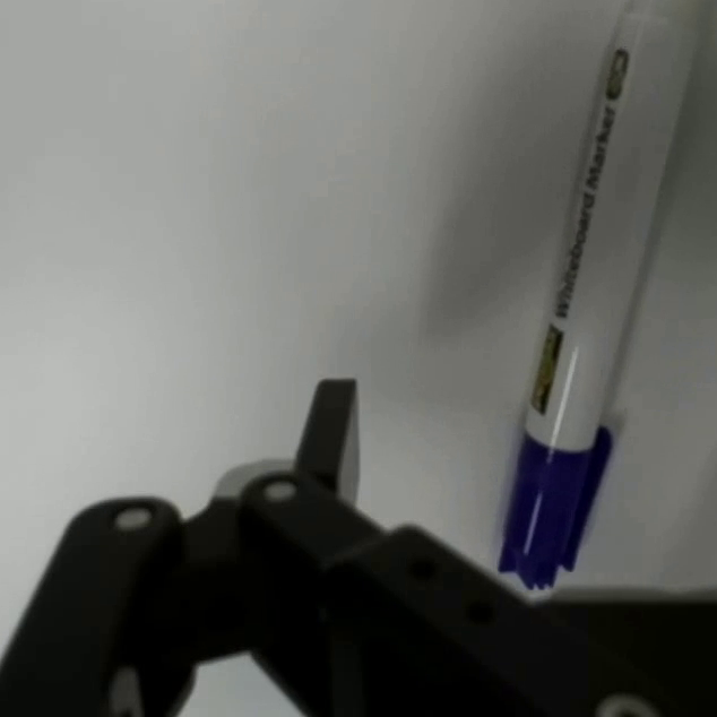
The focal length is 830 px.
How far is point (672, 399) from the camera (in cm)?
19.2
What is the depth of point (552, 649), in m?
0.08
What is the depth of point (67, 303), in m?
0.19
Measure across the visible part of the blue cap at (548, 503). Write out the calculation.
Actual span ≈ 2.0 cm
Edges: (511, 496), (590, 513)
Span in the image = √((590 - 511)² + (513 - 496)²) = 81 px
